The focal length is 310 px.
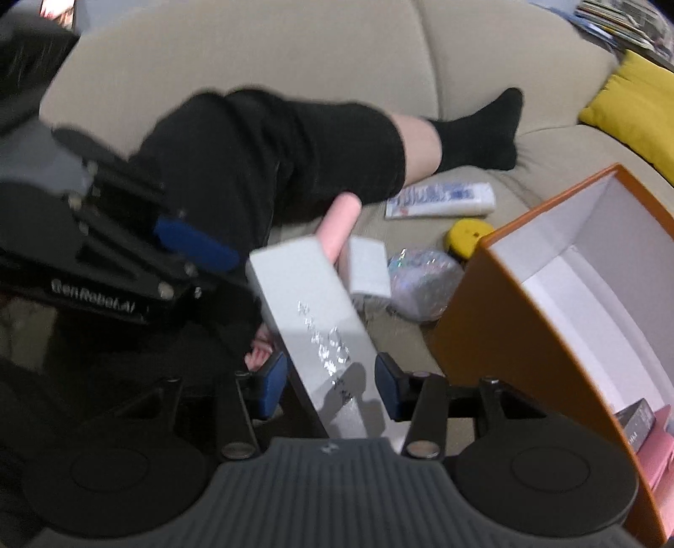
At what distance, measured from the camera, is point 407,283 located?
0.254 m

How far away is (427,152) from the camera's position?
305 mm

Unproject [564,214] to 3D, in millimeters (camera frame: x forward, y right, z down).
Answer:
(183, 168, -59)

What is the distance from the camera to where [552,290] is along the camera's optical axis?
24.9cm

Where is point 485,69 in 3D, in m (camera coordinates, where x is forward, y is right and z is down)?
(0.348, 0.227, -0.342)

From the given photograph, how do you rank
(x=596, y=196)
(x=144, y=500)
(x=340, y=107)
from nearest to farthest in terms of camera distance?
1. (x=144, y=500)
2. (x=596, y=196)
3. (x=340, y=107)

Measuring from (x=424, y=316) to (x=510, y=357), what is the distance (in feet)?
0.347

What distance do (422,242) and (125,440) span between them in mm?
291

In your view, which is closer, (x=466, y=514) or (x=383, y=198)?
(x=466, y=514)

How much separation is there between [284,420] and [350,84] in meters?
0.368

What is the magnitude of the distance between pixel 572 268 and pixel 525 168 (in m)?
0.190

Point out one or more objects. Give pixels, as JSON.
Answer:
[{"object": "glasses box", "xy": [320, 337]}]

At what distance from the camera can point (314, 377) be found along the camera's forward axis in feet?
0.524

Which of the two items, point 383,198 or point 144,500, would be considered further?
point 383,198

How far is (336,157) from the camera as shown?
10.66 inches

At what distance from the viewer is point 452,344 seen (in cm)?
19.1

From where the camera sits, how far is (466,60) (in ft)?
1.109

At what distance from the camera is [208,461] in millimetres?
53
